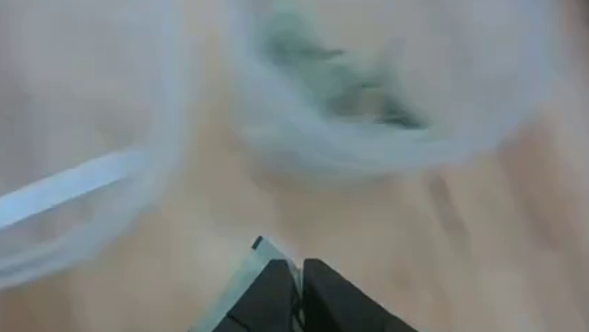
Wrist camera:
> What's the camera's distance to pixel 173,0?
Roughly 21.7 centimetres.
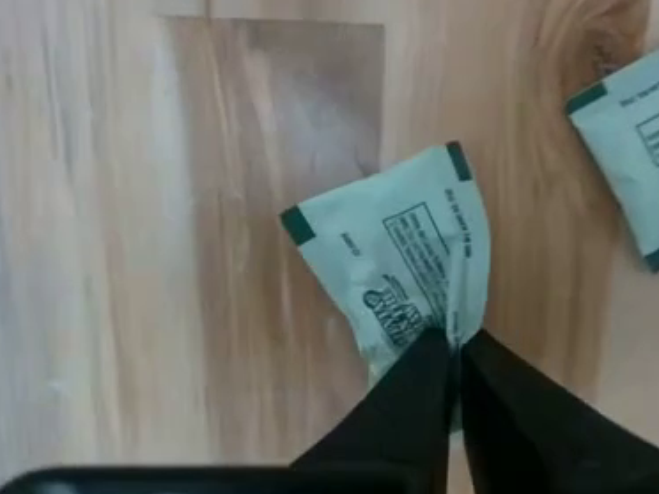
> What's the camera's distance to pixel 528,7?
Roughly 8.7 centimetres.
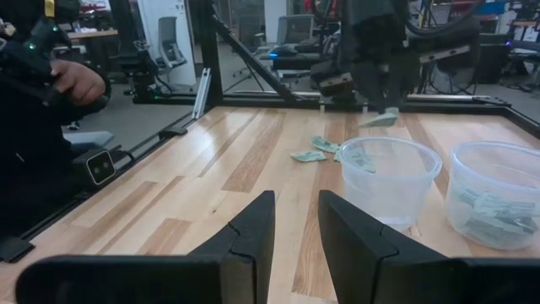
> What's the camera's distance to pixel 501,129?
Roughly 56.9 centimetres.
